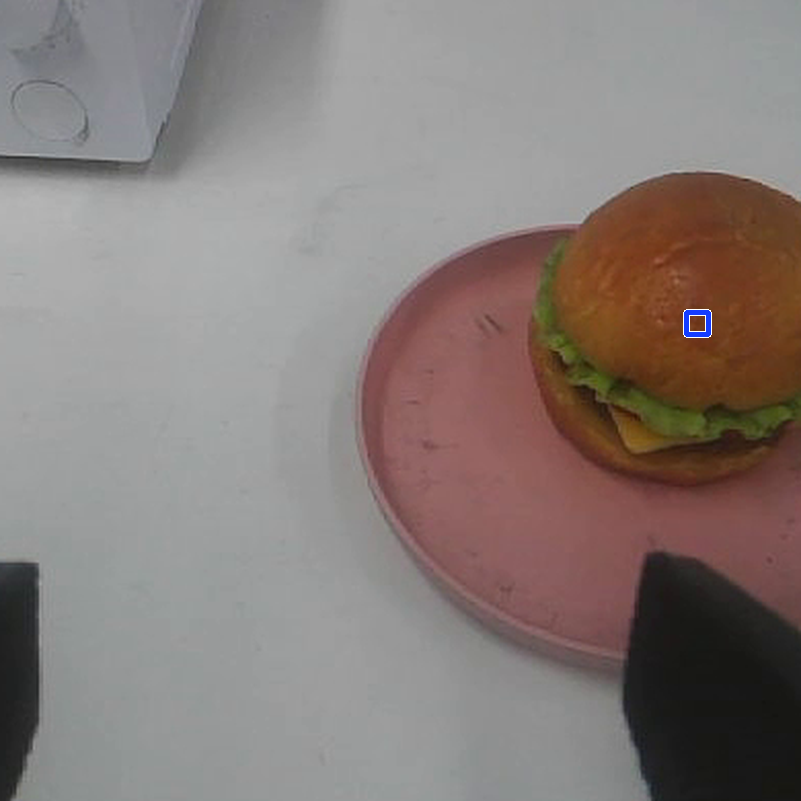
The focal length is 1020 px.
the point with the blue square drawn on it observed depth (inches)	14.1
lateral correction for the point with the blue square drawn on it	right
